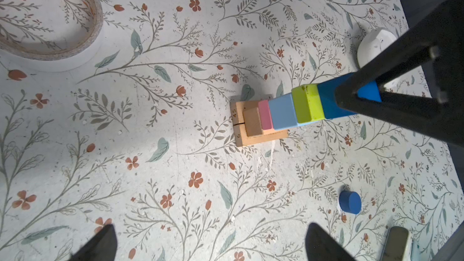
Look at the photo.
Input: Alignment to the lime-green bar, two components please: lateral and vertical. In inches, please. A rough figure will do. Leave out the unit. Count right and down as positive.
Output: +3, -1
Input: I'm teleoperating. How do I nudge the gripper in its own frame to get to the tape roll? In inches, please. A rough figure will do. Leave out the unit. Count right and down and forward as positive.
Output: -6, -3, +6
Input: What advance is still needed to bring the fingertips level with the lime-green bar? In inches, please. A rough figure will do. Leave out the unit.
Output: 4
